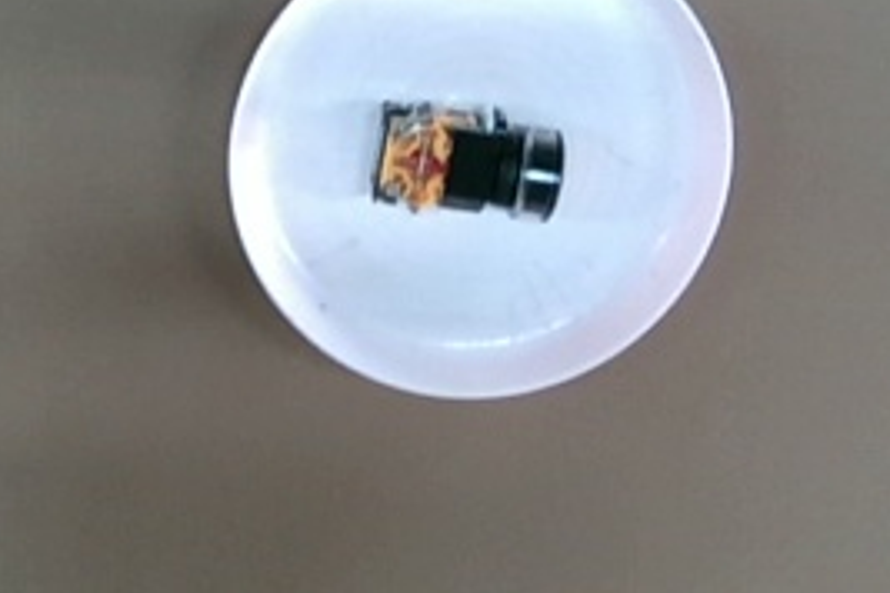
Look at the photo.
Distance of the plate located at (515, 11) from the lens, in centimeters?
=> 47.0 cm
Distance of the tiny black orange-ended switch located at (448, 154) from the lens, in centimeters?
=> 45.8 cm
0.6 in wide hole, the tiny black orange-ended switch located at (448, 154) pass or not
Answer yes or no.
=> no
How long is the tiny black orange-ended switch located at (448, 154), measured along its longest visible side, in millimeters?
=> 66 mm
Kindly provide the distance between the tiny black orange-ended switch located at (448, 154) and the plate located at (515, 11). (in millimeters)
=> 60 mm
